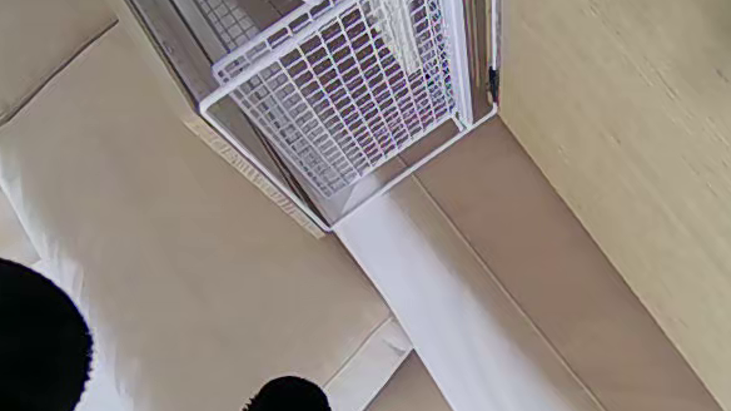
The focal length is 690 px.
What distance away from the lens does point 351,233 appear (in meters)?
0.540

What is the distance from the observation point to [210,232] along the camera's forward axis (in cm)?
57.5

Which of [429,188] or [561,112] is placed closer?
[561,112]

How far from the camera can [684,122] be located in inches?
10.13

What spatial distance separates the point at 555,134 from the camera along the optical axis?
0.374 meters

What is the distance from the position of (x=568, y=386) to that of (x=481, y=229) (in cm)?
13.7

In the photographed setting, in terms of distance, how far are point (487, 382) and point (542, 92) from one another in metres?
0.248

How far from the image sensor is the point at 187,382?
54.3cm

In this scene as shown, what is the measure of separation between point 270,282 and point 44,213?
0.658ft

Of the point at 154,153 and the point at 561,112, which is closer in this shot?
the point at 561,112

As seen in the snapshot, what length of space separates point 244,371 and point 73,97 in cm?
28.3

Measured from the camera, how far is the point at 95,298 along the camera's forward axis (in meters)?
0.557

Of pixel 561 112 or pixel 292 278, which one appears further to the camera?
pixel 292 278

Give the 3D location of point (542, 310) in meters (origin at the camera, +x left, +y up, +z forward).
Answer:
(-0.134, -0.080, 0.514)

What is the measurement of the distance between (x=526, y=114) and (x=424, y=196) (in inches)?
5.80

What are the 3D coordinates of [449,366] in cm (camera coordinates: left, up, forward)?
(-6.5, -12.4, 51.7)

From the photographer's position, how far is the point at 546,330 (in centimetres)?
51.3

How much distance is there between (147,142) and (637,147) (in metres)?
0.425

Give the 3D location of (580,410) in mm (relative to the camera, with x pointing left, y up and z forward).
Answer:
(-164, -156, 509)

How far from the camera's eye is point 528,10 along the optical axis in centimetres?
32.2

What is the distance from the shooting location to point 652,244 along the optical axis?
0.339 metres
